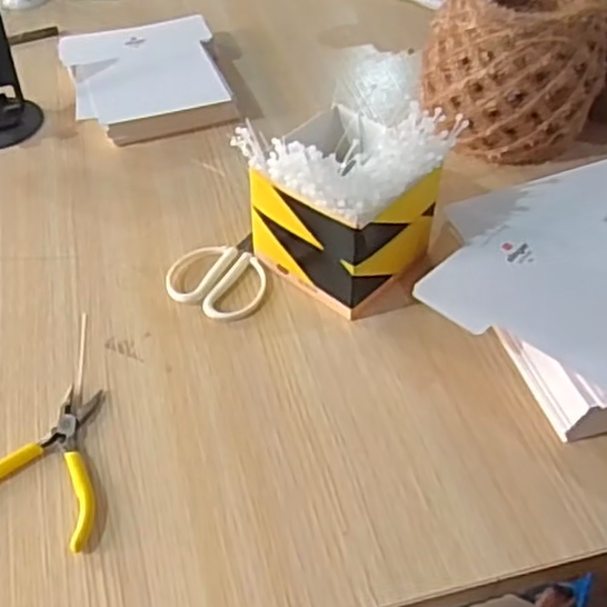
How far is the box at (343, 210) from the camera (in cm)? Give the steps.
Opposite edges: (231, 140), (454, 140)
Physical size ≈ 16.7 cm
Size in pixels = 454 − 231 = 223 px
Focal length ≈ 750 px
Depth = focal length × physical size / size in pixels = 750 × 16.7 / 223 = 56.2 cm
